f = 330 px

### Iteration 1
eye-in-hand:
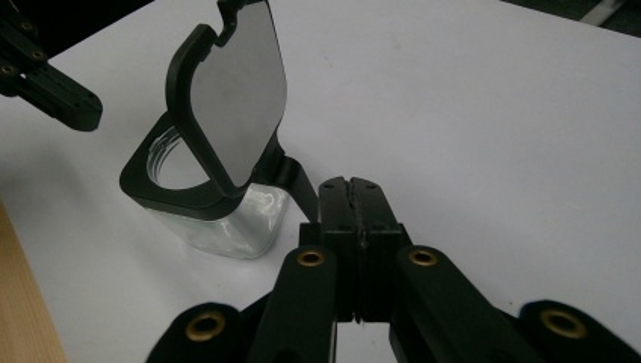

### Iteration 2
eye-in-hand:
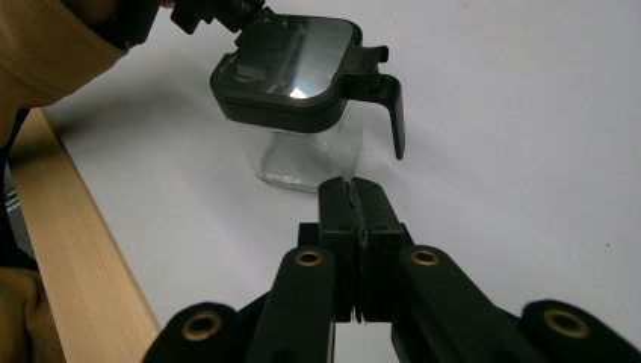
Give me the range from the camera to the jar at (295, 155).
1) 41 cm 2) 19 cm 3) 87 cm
2
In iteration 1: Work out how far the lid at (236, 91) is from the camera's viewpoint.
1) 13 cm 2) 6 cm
1
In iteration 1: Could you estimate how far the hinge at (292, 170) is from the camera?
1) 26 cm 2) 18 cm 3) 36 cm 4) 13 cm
2
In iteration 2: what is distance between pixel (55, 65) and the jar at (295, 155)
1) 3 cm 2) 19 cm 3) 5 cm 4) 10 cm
2
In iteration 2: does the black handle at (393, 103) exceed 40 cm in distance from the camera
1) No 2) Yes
1
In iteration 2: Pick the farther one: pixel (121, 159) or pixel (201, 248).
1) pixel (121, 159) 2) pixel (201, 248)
1
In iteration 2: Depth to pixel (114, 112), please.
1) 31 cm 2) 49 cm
1
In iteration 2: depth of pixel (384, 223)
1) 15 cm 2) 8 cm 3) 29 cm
2
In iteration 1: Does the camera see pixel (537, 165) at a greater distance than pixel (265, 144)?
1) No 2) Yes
2
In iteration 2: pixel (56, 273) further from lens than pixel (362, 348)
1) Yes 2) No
1
